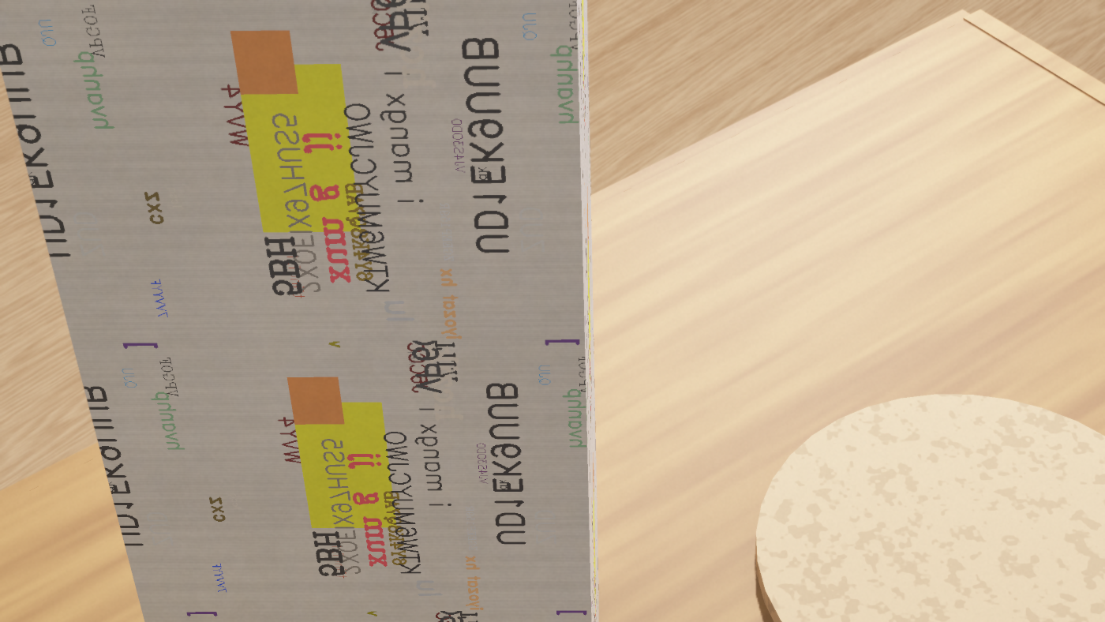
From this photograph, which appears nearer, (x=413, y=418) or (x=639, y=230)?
(x=413, y=418)

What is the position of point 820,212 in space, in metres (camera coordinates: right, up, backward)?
(0.066, 0.024, -0.497)

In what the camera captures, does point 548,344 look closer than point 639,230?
Yes

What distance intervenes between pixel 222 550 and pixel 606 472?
0.148m

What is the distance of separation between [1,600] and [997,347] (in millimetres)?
225

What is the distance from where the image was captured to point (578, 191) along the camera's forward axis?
252 mm

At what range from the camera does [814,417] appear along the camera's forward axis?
1.460ft

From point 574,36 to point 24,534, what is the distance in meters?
0.236

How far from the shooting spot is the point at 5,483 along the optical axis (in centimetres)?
212.5

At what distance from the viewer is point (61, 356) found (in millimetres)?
2267

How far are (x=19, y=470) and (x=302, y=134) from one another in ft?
6.481

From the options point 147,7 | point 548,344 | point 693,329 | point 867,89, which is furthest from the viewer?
point 867,89

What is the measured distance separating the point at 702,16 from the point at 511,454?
248.8 cm

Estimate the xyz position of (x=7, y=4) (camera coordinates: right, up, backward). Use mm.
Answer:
(-64, 36, -235)

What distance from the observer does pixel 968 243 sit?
0.487 meters

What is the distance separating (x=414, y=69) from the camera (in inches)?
9.44

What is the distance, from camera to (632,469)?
43.5 centimetres

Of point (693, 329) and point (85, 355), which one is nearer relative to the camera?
point (85, 355)

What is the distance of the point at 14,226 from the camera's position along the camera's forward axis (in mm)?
2438

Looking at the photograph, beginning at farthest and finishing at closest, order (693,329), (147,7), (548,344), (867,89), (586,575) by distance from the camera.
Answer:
(867,89), (693,329), (586,575), (548,344), (147,7)

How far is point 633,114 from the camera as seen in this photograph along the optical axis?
257.0 cm

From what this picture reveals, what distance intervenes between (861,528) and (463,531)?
0.469ft

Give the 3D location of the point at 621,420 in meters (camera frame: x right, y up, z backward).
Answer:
(0.015, -0.024, -0.446)
